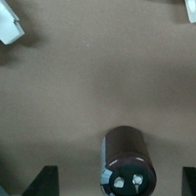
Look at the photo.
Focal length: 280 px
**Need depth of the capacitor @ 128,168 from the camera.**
14.8 cm

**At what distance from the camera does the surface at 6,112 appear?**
18.9 cm

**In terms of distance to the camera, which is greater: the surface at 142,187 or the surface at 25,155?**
the surface at 25,155

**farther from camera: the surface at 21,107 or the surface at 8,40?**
the surface at 21,107

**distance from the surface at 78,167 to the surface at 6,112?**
6.0 cm

